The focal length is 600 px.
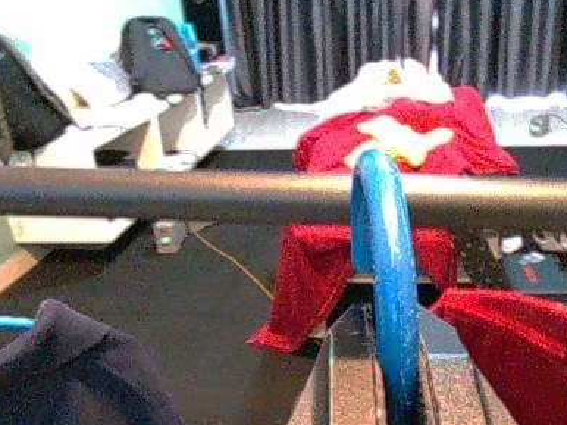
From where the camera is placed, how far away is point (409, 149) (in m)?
1.399

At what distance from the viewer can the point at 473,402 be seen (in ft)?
0.243

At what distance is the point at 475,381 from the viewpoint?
0.253 ft

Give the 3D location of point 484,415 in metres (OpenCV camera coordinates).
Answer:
(0.025, 0.026, 0.072)

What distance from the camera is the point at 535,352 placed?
231 mm

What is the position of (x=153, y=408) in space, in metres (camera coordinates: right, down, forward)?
(-0.077, 0.117, 0.361)

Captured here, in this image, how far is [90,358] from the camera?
333 mm

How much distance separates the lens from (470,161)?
1388mm

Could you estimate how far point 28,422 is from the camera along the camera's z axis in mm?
307

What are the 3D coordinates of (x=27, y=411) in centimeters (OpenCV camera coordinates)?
(-12.8, 10.0, 30.6)

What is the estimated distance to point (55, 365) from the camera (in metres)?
0.317

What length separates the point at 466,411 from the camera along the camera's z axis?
7.3cm
